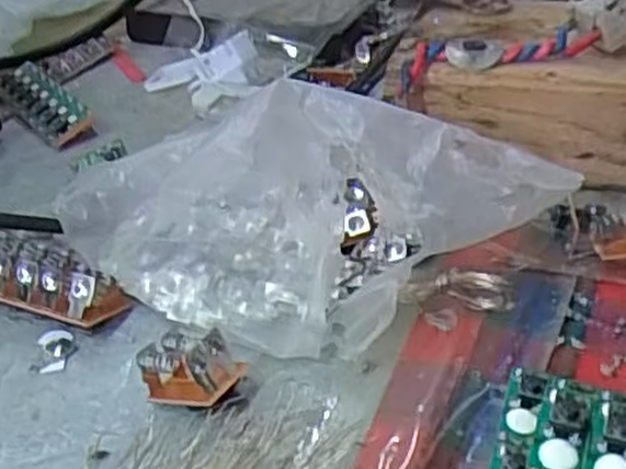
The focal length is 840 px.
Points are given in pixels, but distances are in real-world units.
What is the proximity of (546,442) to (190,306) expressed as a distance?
0.390 ft

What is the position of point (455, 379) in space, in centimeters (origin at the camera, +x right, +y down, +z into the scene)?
(3.6, 3.7, 21.2)

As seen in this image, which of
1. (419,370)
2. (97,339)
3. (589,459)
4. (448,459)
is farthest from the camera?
(97,339)

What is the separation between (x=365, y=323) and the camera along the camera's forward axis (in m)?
0.22

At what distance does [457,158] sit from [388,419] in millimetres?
73

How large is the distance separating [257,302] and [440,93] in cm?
10.1

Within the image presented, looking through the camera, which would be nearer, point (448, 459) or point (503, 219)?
point (448, 459)

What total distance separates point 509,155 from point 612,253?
0.151 feet

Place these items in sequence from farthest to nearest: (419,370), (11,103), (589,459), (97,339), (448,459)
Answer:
(11,103)
(97,339)
(419,370)
(448,459)
(589,459)

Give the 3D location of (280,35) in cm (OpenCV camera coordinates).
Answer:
(-1.5, -9.2, 38.7)

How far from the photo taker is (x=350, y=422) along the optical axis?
205mm

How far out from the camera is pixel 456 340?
0.736 ft

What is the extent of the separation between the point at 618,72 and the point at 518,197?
8.3cm

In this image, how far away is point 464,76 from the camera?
282 millimetres

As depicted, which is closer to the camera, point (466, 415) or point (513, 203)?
point (466, 415)

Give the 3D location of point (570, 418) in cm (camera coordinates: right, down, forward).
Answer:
(4.7, 3.4, 15.4)

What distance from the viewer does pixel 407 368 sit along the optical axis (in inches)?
8.52

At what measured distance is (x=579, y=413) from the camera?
154 millimetres

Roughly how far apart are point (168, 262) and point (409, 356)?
0.264 feet

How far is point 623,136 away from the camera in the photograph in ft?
0.91

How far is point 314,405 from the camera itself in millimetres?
213

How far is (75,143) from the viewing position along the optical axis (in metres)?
0.33

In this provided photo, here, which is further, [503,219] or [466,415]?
[503,219]
